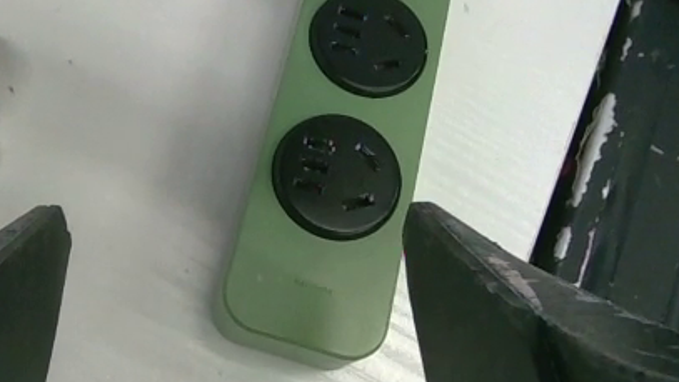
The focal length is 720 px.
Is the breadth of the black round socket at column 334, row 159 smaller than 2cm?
No
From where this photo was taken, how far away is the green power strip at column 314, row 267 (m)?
0.192m
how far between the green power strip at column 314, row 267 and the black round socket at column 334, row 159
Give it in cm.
3.1cm
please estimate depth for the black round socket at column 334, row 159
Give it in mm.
202mm
